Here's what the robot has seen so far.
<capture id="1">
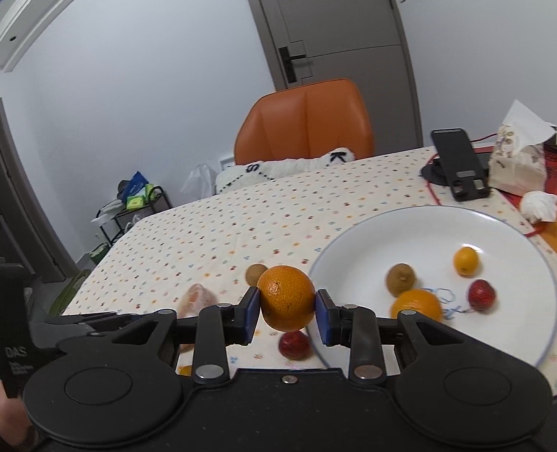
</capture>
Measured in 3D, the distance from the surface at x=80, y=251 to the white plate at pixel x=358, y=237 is 302 cm.
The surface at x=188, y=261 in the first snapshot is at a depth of 37 cm.
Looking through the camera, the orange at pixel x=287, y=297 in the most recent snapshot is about 13 cm away.
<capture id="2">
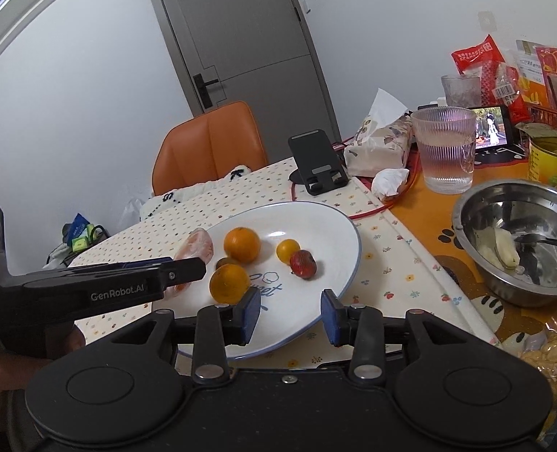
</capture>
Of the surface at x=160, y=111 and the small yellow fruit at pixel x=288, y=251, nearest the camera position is the small yellow fruit at pixel x=288, y=251.
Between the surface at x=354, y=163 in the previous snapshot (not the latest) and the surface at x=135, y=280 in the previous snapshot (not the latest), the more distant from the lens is the surface at x=354, y=163 in the previous snapshot (not the latest).
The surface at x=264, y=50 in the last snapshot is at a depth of 146 cm.
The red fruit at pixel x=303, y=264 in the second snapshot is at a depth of 23 cm.
